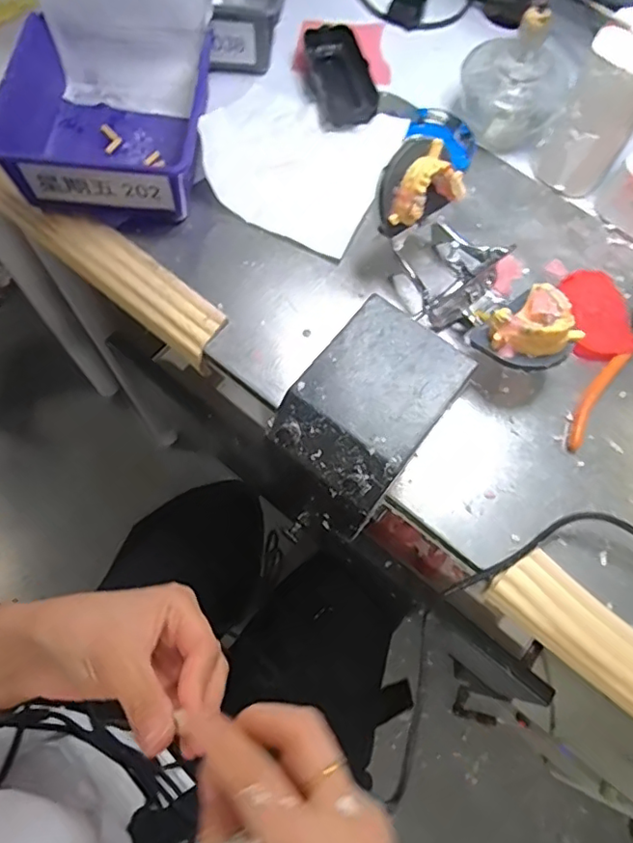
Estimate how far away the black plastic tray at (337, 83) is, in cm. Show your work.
Endpoints: (318, 27), (357, 126)
Real span ≈ 10.1 cm
Span in the image = √((357 - 318)² + (126 - 27)²) = 106 px
Focal length ≈ 560 px
Distance from the camera = focal length × real span / span in the image = 560 × 10.1 / 106 = 53.4 cm
